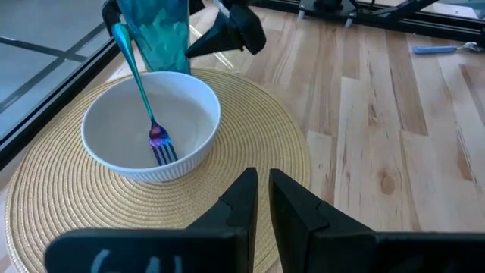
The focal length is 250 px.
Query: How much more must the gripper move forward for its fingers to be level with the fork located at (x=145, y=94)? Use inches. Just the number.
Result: 8.4
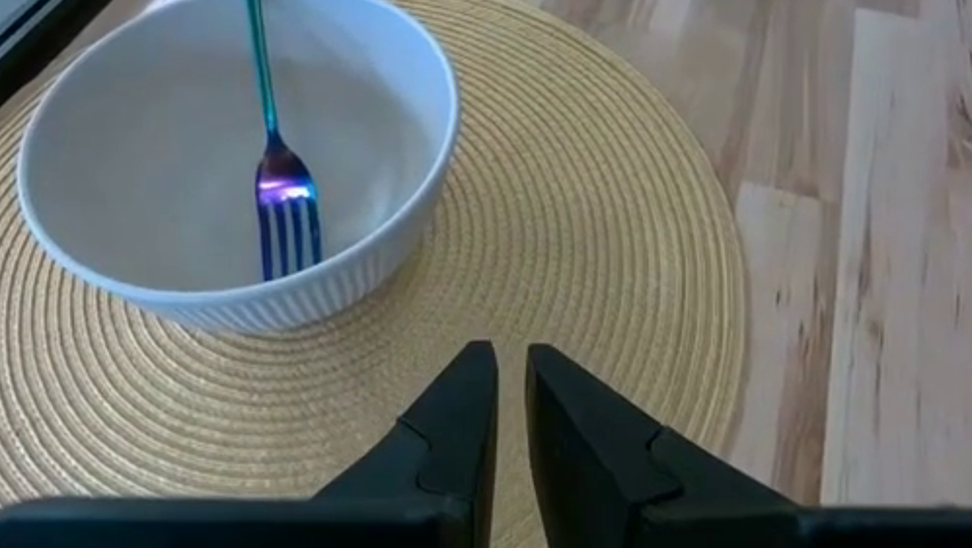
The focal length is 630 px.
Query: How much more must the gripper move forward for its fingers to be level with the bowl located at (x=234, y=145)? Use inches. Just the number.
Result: 7.0
